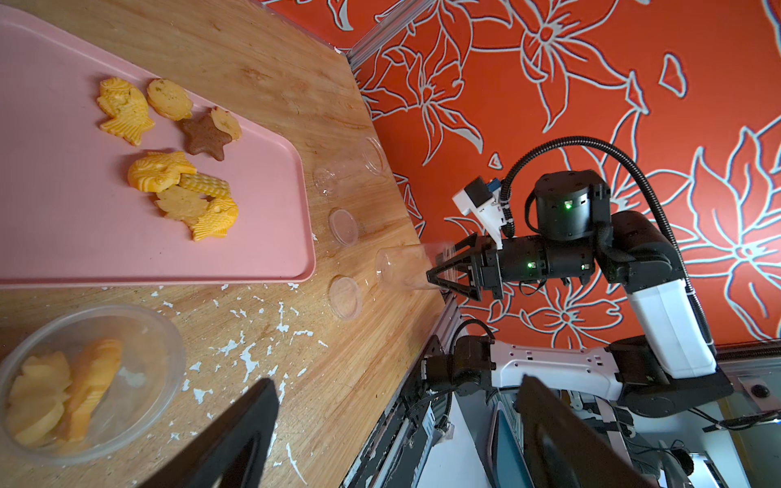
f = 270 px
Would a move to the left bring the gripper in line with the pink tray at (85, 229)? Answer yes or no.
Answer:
Yes
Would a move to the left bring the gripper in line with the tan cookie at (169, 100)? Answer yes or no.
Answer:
Yes
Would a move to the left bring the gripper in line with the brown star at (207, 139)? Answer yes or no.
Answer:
Yes
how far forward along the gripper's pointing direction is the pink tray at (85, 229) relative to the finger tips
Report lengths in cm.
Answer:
Around 14.0 centimetres
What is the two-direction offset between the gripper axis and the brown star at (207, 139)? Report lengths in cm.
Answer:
22.0 centimetres to the left and 3.8 centimetres up
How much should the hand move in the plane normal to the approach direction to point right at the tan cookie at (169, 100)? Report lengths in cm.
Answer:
24.9 centimetres to the left and 7.7 centimetres up
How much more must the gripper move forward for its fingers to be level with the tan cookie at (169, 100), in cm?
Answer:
Around 27.0 centimetres
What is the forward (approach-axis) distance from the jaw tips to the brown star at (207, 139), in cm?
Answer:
Around 27.1 centimetres
